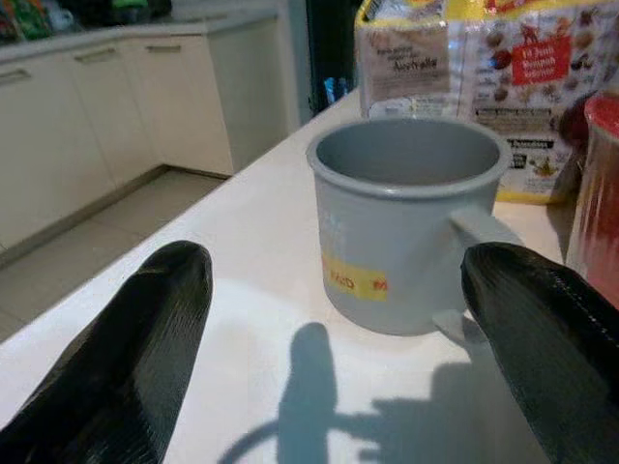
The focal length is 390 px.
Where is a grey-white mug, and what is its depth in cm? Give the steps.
Pixel: (402, 271)
Endpoints: (319, 235), (491, 215)
Apparent size = √((491 − 319)² + (235 − 215)²) = 173 px
Physical size ≈ 7.1 cm
Distance = focal length × physical size / apparent size = 390 × 7.1 / 173 = 16.0 cm
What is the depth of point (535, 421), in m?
0.076
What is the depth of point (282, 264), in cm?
23.1
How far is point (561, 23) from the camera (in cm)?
20.0
